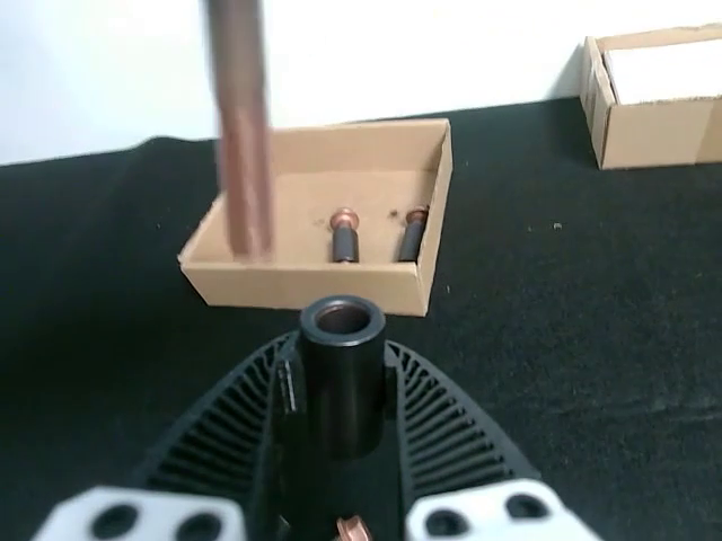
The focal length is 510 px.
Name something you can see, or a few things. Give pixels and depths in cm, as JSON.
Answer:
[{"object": "black cylindrical sleeve", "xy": [340, 389], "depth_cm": 11.5}, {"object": "open brown cardboard box", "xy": [306, 282], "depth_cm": 31.5}]

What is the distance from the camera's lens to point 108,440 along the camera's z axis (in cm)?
30.5

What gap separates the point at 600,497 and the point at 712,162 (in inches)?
10.03

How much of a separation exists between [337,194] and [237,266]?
127 mm

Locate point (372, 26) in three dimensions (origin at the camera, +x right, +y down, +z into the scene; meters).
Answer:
(0.014, -0.193, 0.419)

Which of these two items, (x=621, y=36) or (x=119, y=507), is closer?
(x=119, y=507)

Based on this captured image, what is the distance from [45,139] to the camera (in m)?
0.527

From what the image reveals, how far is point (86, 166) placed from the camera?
54.2cm

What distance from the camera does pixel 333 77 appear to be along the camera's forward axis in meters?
0.453

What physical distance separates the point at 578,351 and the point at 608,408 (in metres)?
0.035

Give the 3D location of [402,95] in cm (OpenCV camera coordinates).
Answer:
(4.2, -15.0, 45.8)

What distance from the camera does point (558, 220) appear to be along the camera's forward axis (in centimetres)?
34.6

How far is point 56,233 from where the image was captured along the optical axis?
463 millimetres

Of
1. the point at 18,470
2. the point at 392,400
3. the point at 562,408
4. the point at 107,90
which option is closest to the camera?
the point at 392,400

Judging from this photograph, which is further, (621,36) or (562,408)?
(621,36)

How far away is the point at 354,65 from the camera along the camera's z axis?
443 mm

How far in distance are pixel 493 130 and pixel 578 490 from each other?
299mm

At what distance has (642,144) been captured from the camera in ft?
1.147
